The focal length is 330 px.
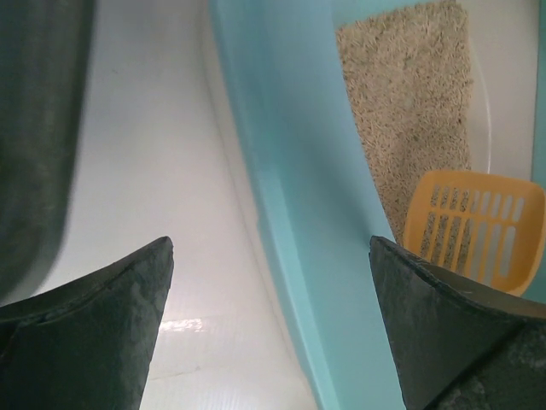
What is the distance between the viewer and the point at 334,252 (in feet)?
0.49

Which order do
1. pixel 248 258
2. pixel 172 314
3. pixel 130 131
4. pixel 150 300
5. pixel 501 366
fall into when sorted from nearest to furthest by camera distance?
pixel 501 366, pixel 150 300, pixel 130 131, pixel 172 314, pixel 248 258

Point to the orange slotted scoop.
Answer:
(478,230)

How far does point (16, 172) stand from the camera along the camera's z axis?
6.71 inches

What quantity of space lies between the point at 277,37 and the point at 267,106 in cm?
2.9

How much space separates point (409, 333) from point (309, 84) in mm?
103

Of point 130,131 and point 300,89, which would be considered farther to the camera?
point 130,131

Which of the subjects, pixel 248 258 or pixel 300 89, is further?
pixel 248 258

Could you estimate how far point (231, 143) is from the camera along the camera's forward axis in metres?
0.25

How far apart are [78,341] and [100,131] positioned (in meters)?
0.16

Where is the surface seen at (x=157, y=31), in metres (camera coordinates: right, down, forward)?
(-0.075, -0.111, 0.210)

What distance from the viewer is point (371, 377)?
166 millimetres

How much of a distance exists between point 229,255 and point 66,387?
0.19 m

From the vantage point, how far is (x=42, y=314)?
0.07 metres

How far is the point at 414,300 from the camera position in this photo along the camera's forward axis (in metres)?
0.10

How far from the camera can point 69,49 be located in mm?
179

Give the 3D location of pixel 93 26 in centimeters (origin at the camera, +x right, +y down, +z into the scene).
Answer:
(-10.5, -10.3, 19.0)

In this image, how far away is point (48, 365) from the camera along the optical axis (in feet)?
0.22
